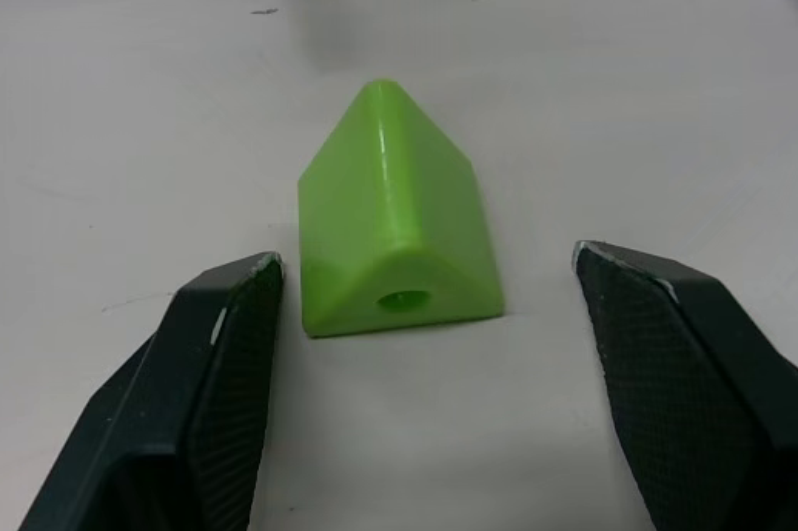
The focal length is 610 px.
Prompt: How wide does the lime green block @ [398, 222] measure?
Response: around 0.032m

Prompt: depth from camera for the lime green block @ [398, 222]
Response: around 0.081m

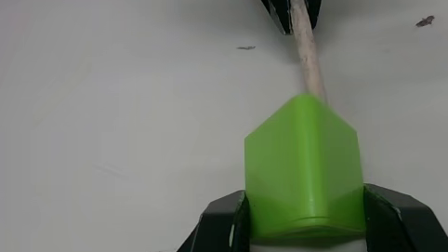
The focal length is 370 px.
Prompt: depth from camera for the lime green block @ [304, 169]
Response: around 0.082m

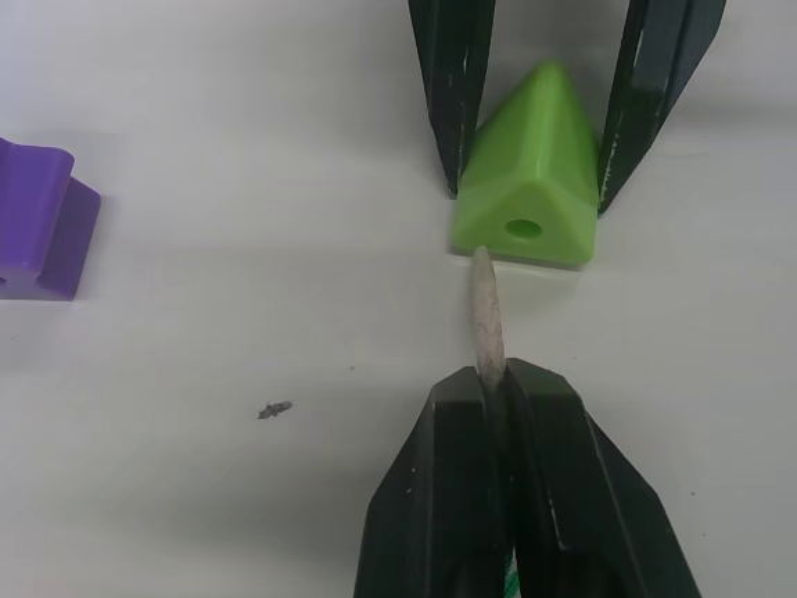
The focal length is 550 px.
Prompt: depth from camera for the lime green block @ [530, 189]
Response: around 0.102m

